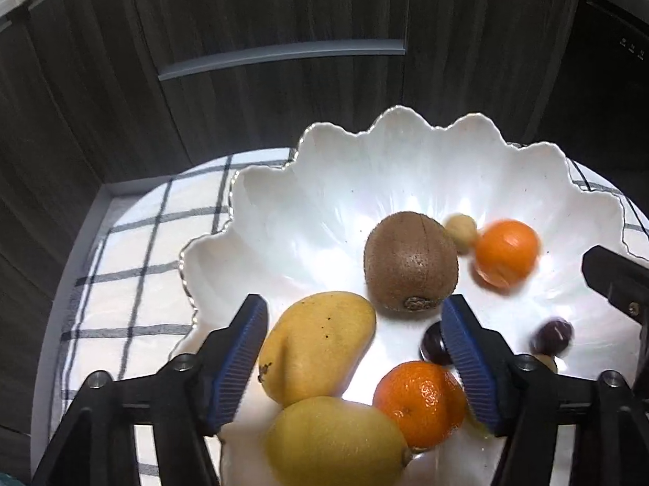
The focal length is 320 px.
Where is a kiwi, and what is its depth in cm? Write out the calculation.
Location: (409, 252)
Opposite edges: (410, 211), (410, 312)
Size in pixels = 312 - 211 = 101 px
Actual size ≈ 5.8 cm
Depth = focal length × actual size / size in pixels = 320 × 5.8 / 101 = 18.4 cm
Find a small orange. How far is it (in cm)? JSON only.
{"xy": [420, 396], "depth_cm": 13.1}
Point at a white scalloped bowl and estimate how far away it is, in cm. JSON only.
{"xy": [304, 218], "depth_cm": 21.9}
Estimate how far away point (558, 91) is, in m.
0.657
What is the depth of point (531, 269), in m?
0.184
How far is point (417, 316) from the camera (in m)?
0.198
